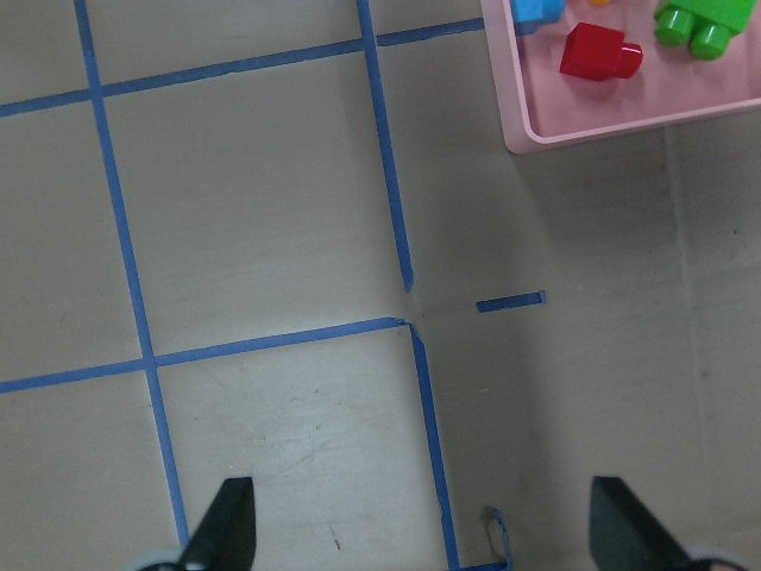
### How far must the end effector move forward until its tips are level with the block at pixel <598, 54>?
The fingertips would draw level with the block at pixel <598, 54> after a forward move of 299 mm.

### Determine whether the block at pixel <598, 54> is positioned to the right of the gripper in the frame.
yep

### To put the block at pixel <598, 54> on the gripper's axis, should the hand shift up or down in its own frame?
In the gripper's frame, pointing straight at the block at pixel <598, 54> requires the gripper to move up.

